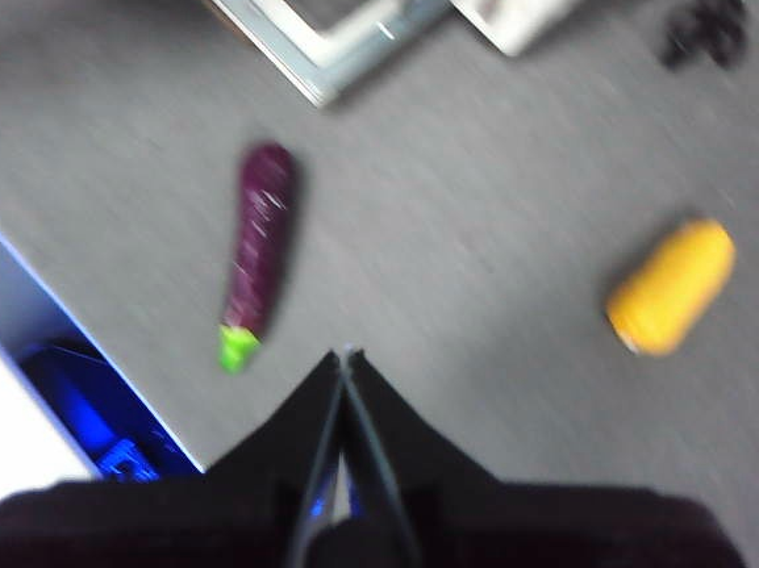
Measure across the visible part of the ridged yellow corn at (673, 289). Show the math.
Real size ≈ 12.2 cm
Edge pixels: (623, 342), (728, 234)
Apparent size = √((728 - 623)² + (342 - 234)²) = 151 px
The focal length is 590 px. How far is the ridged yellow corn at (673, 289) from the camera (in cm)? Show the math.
Distance = focal length × real size / apparent size = 590 × 12.2 / 151 = 47.7 cm
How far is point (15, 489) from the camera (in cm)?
37.8
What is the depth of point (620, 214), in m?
0.49
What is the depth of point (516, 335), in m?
0.46
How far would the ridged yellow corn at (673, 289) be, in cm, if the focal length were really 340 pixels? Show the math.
Distance = focal length × real size / apparent size = 340 × 12.2 / 151 = 27.5 cm
